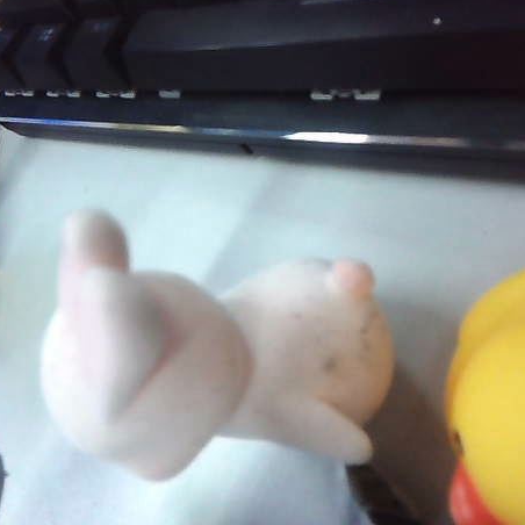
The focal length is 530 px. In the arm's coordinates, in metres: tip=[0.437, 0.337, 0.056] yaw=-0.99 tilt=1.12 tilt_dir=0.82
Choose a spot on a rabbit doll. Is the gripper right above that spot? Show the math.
Rabbit doll: pixel (201, 364)
Going straight down, the gripper lands at: (168, 450)
Gap right in the image ≈ 0.015 m
Gap up in the image ≈ 0.009 m
Image right, in the arm's axes = (cos(yaw), sin(yaw)) = (cos(-0.99), sin(-0.99)) = (0.549, -0.836)
Image up, in the arm's axes = (-sin(yaw), cos(yaw)) = (0.836, 0.549)
Move = gap right × image right + gap up × image up = 0.015 × (0.549, -0.836) + 0.009 × (0.836, 0.549) = (0.016, -0.008) m
Target = tip + move = (0.437, 0.337) + (0.016, -0.008) = (0.453, 0.329) m
Length of the move = √(0.016² + (-0.008)²) = 0.018 m
Lined up (within 0.02 m)? 0.018 < 0.02, so yes
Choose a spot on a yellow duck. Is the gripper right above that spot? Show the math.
Yellow duck: pixel (519, 398)
Going straight down, the gripper lands at: (168, 450)
Gap right in the image ≈ 0.057 m
Gap up in the image ≈ 0.001 m
Image right, in the arm's axes = (cos(yaw), sin(yaw)) = (cos(-0.99), sin(-0.99)) = (0.549, -0.836)
Image up, in the arm's axes = (-sin(yaw), cos(yaw)) = (0.836, 0.549)
Move = gap right × image right + gap up × image up = 0.057 × (0.549, -0.836) + 0.001 × (0.836, 0.549) = (0.032, -0.047) m
Target = tip + move = (0.437, 0.337) + (0.032, -0.047) = (0.469, 0.290) m
Length of the move = √(0.032² + (-0.047)²) = 0.057 m
Lined up (within 0.02 m)? 0.057 ≥ 0.02, so no
